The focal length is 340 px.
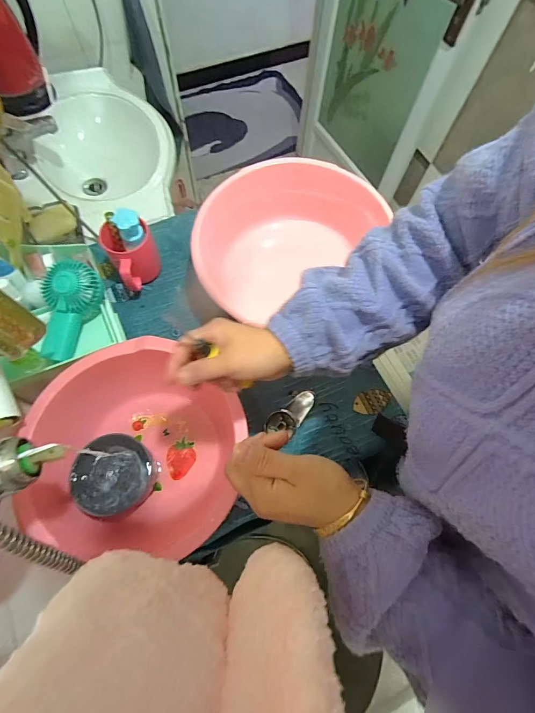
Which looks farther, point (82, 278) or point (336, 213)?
point (336, 213)

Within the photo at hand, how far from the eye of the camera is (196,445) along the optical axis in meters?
0.554

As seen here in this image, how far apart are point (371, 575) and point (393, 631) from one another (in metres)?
0.050

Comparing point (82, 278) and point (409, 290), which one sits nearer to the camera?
point (409, 290)

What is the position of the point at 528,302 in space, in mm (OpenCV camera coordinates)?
(138, -29, 182)

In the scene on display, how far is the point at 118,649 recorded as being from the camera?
12.4 centimetres

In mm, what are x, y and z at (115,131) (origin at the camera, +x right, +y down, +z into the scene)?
(-408, -606, 924)

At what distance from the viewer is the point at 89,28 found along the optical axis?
0.950 metres

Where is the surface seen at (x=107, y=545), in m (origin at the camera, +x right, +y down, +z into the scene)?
(-0.202, 0.238, 0.433)

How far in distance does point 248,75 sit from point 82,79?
59.21 inches

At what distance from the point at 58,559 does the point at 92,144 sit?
3.332 ft

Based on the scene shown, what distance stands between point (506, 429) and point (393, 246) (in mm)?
206

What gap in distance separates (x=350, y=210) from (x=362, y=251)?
1.147 feet

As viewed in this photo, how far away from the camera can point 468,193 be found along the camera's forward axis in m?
0.273

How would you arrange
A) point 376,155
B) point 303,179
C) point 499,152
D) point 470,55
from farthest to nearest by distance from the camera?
point 376,155
point 470,55
point 303,179
point 499,152

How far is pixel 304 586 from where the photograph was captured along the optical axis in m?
0.194

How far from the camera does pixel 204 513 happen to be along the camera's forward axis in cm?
48.9

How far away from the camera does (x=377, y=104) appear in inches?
47.48

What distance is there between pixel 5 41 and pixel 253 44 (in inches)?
69.86

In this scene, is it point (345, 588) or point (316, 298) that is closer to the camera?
point (345, 588)

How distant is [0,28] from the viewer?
28.95 inches

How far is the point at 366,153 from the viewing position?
135.0cm

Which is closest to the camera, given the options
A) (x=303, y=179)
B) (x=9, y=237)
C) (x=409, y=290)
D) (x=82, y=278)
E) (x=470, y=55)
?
(x=409, y=290)
